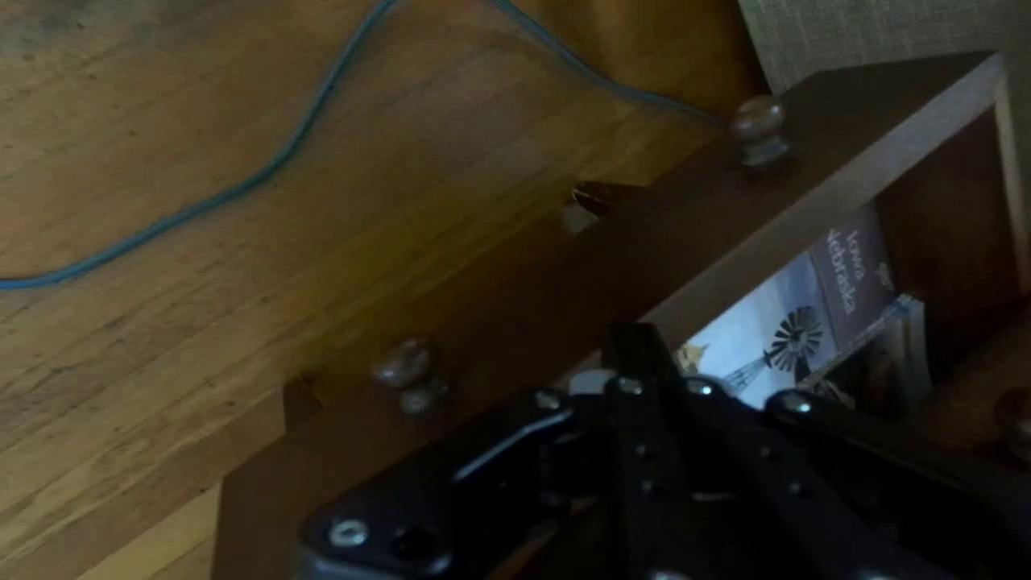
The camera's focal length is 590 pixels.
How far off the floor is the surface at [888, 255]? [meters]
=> about 0.465 m
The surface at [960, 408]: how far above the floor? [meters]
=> about 0.539 m
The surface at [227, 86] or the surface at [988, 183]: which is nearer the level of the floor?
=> the surface at [227, 86]
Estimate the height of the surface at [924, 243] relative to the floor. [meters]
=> about 0.482 m
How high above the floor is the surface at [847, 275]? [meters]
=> about 0.466 m
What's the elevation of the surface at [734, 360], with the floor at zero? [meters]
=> about 0.472 m
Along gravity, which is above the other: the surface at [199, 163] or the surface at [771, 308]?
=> the surface at [771, 308]
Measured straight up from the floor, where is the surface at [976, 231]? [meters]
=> about 0.507 m
